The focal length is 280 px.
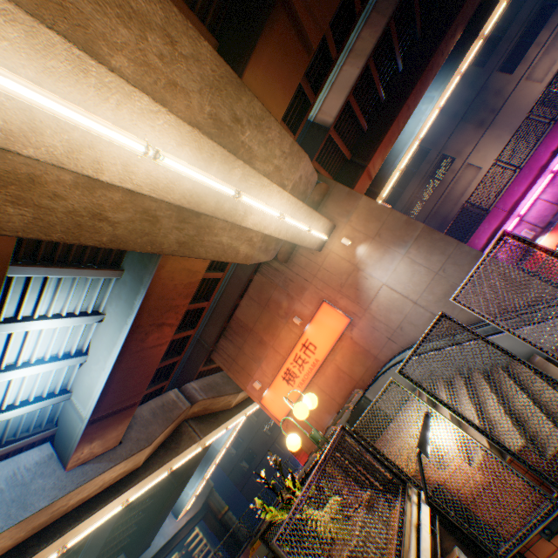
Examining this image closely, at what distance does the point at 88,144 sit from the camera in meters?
4.05

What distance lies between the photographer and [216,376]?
1922 centimetres

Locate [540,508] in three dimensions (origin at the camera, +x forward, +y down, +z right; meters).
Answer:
(3.64, 3.00, 3.41)

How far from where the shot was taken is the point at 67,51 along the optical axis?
3.37 meters

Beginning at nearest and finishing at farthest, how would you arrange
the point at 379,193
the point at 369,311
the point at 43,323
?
the point at 43,323, the point at 369,311, the point at 379,193

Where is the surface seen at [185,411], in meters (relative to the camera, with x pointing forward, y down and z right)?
(15.62, 7.44, -5.25)

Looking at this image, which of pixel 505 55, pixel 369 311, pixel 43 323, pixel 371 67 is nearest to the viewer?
pixel 43 323

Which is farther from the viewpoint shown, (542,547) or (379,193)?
(379,193)

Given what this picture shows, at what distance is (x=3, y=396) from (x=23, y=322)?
10.5 feet

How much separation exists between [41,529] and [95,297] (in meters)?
8.46

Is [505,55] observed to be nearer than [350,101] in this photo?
No

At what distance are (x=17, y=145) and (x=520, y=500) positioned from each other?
25.9 feet

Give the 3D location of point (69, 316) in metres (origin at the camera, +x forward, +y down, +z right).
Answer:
(8.60, 1.14, -6.46)

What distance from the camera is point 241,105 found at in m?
6.42

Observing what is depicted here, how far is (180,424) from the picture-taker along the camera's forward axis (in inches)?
636

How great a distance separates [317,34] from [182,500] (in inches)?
1554

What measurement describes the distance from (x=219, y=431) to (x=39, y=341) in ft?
42.3

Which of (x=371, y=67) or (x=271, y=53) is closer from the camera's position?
(x=271, y=53)

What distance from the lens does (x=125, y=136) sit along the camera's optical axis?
4.34 metres

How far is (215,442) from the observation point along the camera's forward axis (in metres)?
28.0

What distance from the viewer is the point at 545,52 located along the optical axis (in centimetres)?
2952

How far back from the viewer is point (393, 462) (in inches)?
172

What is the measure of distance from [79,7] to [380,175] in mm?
20914
